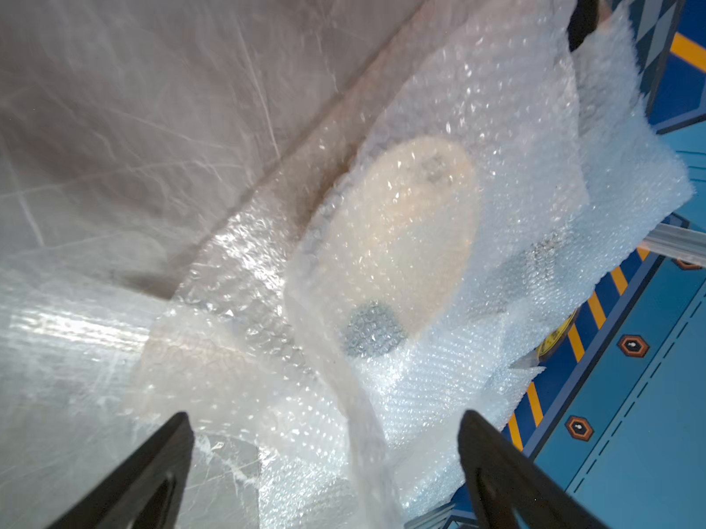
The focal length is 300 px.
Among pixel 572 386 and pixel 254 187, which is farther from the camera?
pixel 572 386

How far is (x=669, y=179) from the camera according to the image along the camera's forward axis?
337mm

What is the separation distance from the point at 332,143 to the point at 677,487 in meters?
0.835

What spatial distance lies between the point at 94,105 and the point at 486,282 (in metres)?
0.329

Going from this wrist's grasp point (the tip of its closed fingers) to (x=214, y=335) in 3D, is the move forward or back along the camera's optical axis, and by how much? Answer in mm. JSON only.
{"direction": "forward", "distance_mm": 64}

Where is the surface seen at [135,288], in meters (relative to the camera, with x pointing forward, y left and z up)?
(0.126, 0.099, -0.010)

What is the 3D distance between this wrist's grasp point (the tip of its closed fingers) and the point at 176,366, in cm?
10.5

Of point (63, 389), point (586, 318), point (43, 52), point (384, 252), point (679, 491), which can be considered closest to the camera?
point (43, 52)

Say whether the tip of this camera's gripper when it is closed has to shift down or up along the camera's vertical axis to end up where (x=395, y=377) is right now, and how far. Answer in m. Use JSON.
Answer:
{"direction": "down", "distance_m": 0.053}

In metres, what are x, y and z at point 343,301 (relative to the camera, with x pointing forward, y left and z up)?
(0.207, 0.008, -0.024)

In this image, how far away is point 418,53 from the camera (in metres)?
0.170

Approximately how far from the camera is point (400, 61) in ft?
0.543

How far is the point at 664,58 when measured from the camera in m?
0.309

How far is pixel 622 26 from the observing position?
0.214 m

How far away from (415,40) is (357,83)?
0.044 metres

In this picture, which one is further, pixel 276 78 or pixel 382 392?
pixel 382 392

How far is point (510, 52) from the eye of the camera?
197 millimetres

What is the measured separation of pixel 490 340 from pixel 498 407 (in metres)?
0.296

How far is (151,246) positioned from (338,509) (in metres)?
0.359

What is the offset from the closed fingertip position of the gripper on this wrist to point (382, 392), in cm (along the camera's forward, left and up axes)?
(19.3, -3.5, -6.6)

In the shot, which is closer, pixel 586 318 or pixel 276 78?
pixel 276 78

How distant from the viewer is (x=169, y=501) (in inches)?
3.07

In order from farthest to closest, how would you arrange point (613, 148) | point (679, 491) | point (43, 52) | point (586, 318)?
1. point (586, 318)
2. point (679, 491)
3. point (613, 148)
4. point (43, 52)

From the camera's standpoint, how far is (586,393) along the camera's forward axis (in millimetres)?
687

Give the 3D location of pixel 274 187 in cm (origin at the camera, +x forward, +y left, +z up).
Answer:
(14.9, 4.1, 3.7)

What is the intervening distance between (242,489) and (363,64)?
11.39 inches

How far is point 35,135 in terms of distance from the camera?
8.9cm
